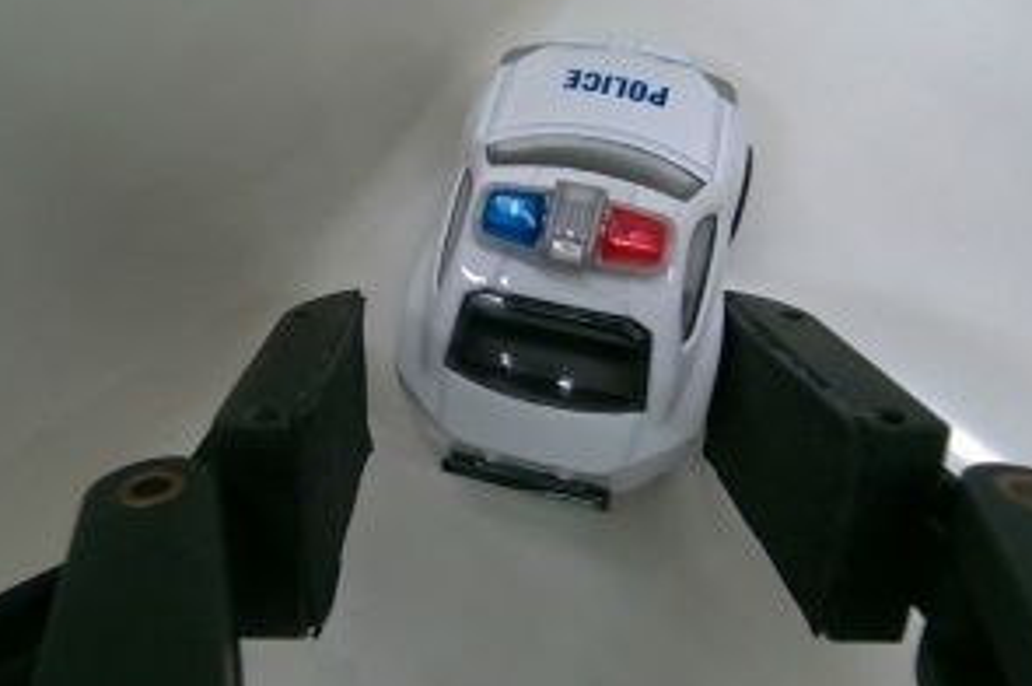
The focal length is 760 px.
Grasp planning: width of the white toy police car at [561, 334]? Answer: 34mm.
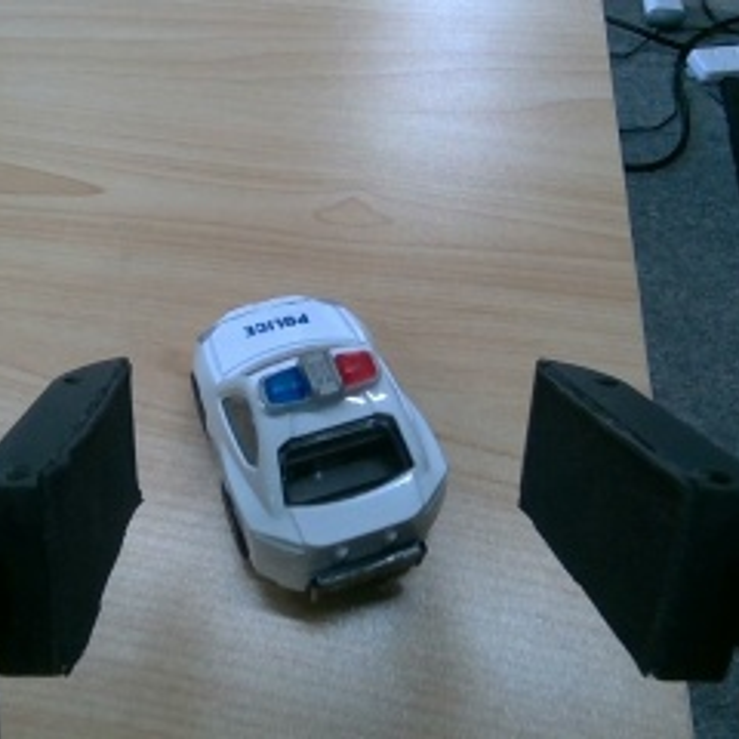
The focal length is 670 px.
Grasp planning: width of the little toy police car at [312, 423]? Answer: 38mm.
